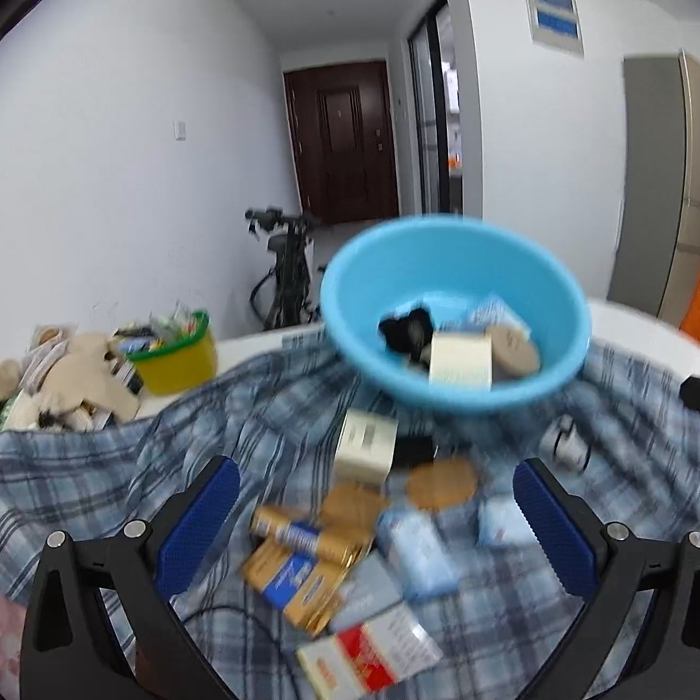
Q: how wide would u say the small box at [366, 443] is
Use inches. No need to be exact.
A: The small box at [366, 443] has a width of 2 in.
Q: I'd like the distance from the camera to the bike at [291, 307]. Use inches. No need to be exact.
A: From where the picture was taken, the bike at [291, 307] is about 45 in away.
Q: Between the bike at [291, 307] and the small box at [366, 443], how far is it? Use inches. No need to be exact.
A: The Euclidean distance from the small box at [366, 443] to the bike at [291, 307] measures 37 in.
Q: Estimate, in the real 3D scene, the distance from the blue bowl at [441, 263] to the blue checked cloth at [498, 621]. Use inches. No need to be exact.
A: The estimated distance from the blue checked cloth at [498, 621] to the blue bowl at [441, 263] is 17 in.
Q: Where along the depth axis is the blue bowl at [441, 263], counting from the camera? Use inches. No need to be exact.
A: The blue bowl at [441, 263] lies at roughly 18 in from the camera.
